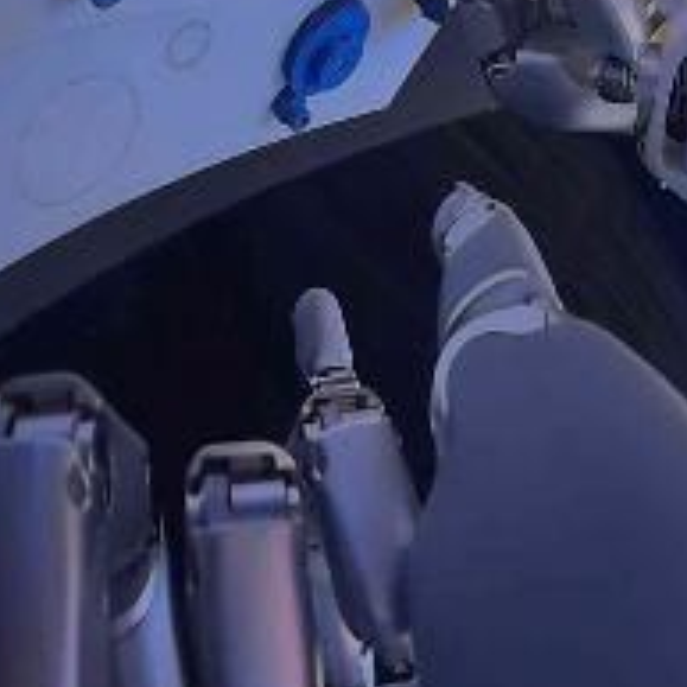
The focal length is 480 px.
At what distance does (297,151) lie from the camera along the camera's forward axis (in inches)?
15.65

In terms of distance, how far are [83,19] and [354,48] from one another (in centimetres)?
17.3

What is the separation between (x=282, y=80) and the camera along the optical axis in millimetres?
291

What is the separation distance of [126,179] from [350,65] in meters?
0.144

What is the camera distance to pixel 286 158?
0.394m

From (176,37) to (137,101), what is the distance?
30mm

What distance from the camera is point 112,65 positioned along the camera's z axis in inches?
7.31

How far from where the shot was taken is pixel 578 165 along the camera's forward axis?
6.146 feet

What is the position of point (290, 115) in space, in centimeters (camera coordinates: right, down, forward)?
(-3.7, -11.6, 30.1)

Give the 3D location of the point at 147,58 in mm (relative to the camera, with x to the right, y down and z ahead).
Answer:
(-91, -101, 199)

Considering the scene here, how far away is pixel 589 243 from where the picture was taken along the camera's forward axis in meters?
1.725

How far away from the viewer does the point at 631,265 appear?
189.4 centimetres

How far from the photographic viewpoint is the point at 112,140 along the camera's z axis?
8.64 inches

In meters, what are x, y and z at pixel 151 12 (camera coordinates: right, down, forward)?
(-0.082, -0.107, 0.178)

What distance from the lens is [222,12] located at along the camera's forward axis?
21.0 centimetres
